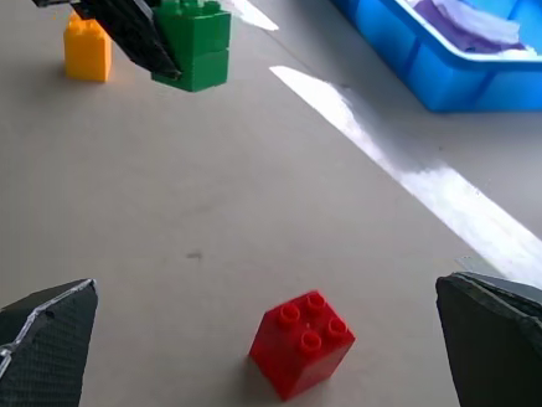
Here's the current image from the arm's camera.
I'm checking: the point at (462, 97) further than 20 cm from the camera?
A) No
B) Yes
B) Yes
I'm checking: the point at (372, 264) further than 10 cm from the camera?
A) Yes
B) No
A) Yes
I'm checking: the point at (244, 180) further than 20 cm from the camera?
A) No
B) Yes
B) Yes
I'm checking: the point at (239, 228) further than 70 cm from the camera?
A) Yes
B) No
B) No
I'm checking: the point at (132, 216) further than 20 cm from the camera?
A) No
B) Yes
B) Yes
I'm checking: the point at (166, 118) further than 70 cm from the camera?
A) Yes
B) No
B) No
